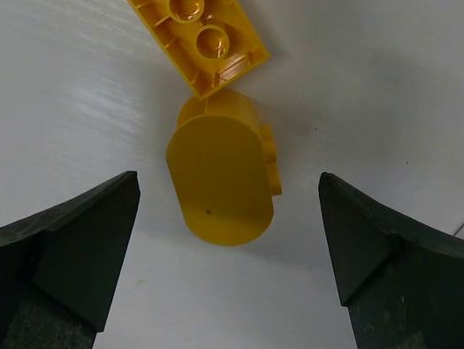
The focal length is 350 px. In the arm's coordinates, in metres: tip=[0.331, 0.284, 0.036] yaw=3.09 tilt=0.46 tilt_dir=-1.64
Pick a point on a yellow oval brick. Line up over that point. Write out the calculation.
Yellow oval brick: pixel (220, 178)
Going straight down, the gripper lands at: (227, 180)
Gap right in the image ≈ -0.002 m
Gap up in the image ≈ 0.007 m
Image right, in the arm's axes = (cos(yaw), sin(yaw)) = (cos(3.09), sin(3.09)) = (-0.999, 0.052)
Image up, in the arm's axes = (-sin(yaw), cos(yaw)) = (-0.052, -0.999)
Move = gap right * image right + gap up * image up = -0.002 * (-0.999, 0.052) + 0.007 * (-0.052, -0.999) = (0.002, -0.007) m
Goal = tip + move = (0.331, 0.284) + (0.002, -0.007) = (0.333, 0.277) m
Distance to move = sqrt(0.002^2 + (-0.007)^2) = 0.007 m
Lined up already (within 0.02 m)? 0.007 < 0.02, so yes
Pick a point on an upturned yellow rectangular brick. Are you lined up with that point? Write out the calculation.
Upturned yellow rectangular brick: pixel (178, 5)
Going straight down, the gripper lands at: (227, 180)
Gap right in the image ≈ -0.016 m
Gap up in the image ≈ 0.070 m
Image right, in the arm's axes = (cos(yaw), sin(yaw)) = (cos(3.09), sin(3.09)) = (-0.999, 0.052)
Image up, in the arm's axes = (-sin(yaw), cos(yaw)) = (-0.052, -0.999)
Move = gap right * image right + gap up * image up = -0.016 * (-0.999, 0.052) + 0.070 * (-0.052, -0.999) = (0.012, -0.071) m
Goal = tip + move = (0.331, 0.284) + (0.012, -0.071) = (0.343, 0.213) m
Distance to move = sqrt(0.012^2 + (-0.071)^2) = 0.072 m
Lined up (within 0.02 m)? 0.072 >= 0.02, so no
